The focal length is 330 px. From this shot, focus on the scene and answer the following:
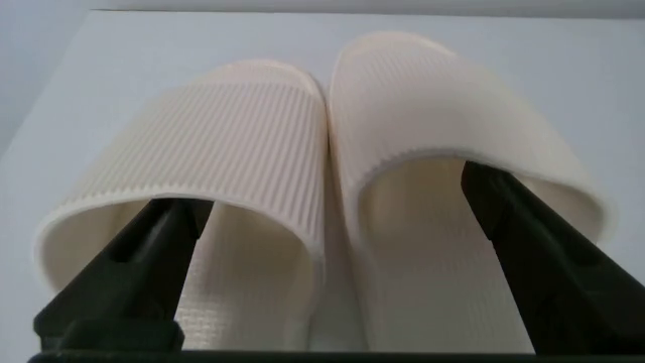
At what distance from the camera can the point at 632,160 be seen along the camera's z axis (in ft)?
0.69

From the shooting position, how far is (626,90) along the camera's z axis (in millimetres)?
240

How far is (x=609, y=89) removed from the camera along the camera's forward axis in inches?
9.45

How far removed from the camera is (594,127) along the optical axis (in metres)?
0.22

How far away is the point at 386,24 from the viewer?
297 millimetres

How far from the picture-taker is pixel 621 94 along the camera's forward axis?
0.24 metres

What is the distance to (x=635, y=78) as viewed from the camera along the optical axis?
24.6 cm
